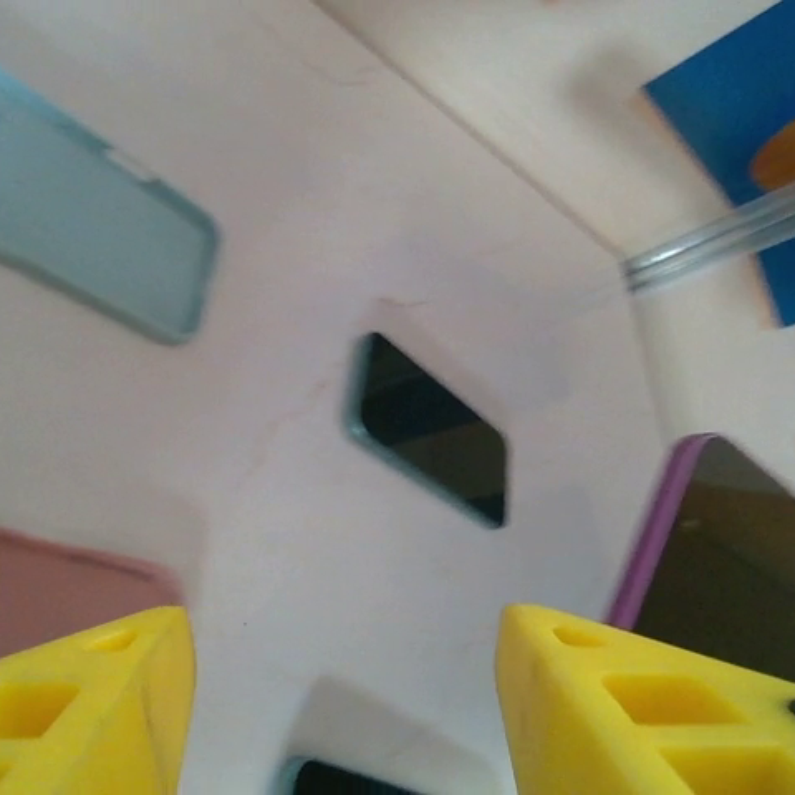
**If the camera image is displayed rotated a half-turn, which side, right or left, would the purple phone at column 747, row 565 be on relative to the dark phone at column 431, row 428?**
left

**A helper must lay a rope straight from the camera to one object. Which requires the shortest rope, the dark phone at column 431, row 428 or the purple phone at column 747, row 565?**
the purple phone

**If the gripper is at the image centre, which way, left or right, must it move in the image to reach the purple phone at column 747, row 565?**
right

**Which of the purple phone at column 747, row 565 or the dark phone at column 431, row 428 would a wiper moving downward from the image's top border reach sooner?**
the dark phone

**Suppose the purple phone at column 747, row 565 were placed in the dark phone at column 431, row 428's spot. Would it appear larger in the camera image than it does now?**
no

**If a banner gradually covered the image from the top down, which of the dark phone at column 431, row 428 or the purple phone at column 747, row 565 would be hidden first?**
the dark phone

